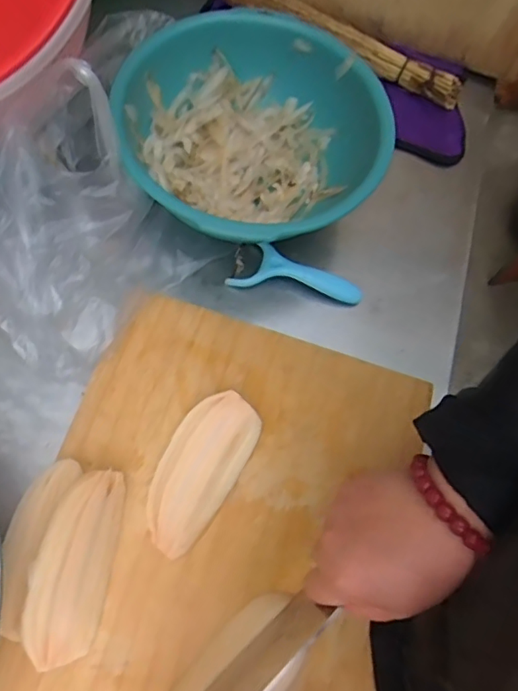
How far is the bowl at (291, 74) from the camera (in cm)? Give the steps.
Edge pixels: (116, 126), (395, 126)
Actual span: about 30.3 cm
Span in pixels = 395 - 116 = 279 px
Focal length: about 540 px
Distance = focal length * actual span / span in pixels = 540 * 30.3 / 279 = 58.6 cm
